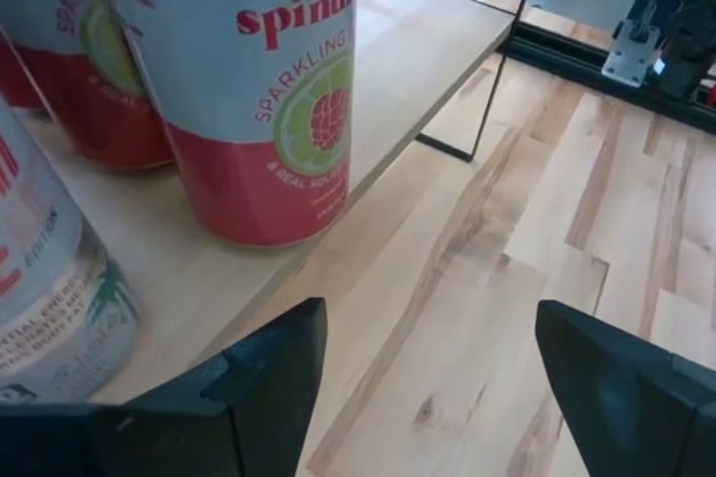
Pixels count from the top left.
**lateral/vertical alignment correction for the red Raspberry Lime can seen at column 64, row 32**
Left: 12 centimeters; up: 7 centimeters.

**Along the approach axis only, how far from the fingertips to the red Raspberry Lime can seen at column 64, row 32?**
Approx. 5 centimeters.

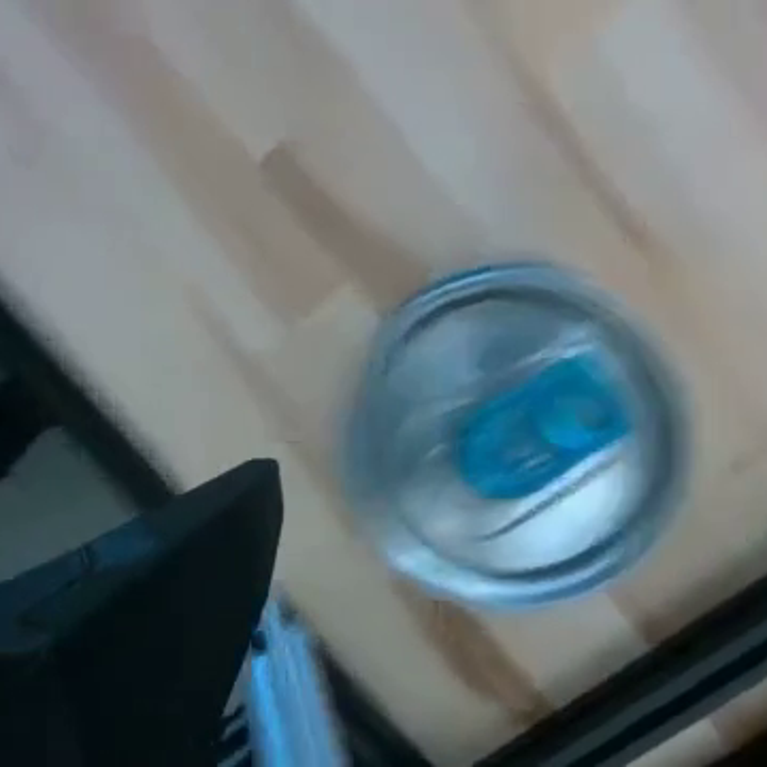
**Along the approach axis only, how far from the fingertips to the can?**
Approx. 12 centimeters.

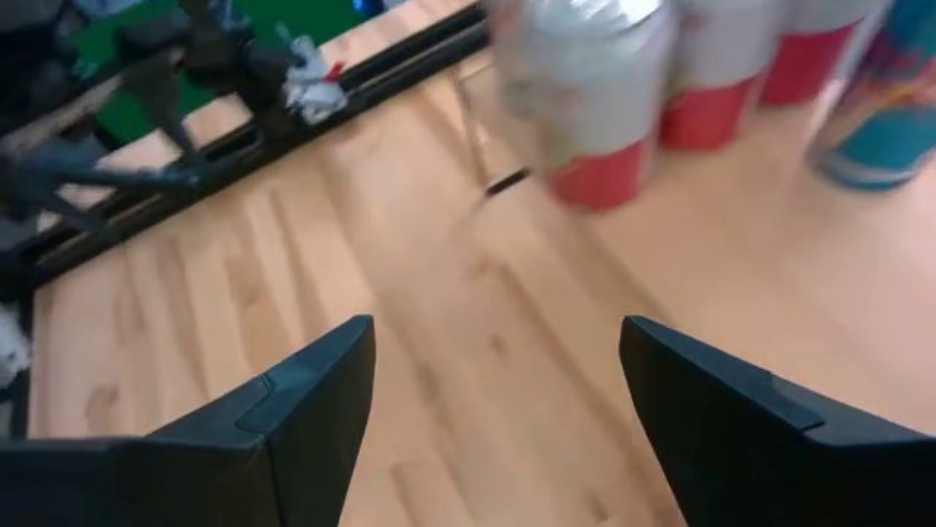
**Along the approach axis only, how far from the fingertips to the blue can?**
Approx. 15 centimeters.

